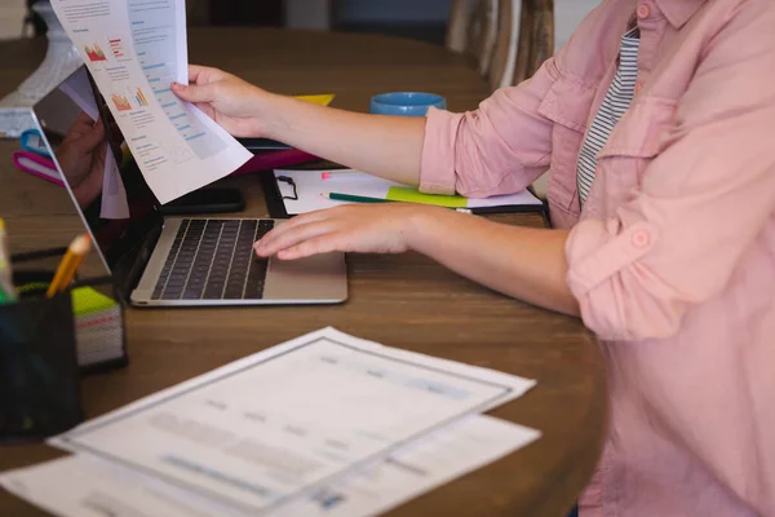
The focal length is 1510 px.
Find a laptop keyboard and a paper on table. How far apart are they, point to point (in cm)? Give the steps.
Laptop keyboard: at (215, 261), depth ≈ 146.6 cm
Paper on table: at (375, 190), depth ≈ 170.7 cm
Gap across the image ≈ 17.3 cm
Depth gap = 170.7 − 146.6 = 24.1 cm
Total distance = √(gap across the image² + depth gap²) = √(17.3² + 24.1²) = 29.7 cm
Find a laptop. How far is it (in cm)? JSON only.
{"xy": [160, 239], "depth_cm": 152.8}
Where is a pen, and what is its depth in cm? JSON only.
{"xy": [377, 200], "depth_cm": 166.6}
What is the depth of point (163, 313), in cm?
135.1
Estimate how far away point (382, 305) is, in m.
1.369
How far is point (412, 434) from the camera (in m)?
1.139
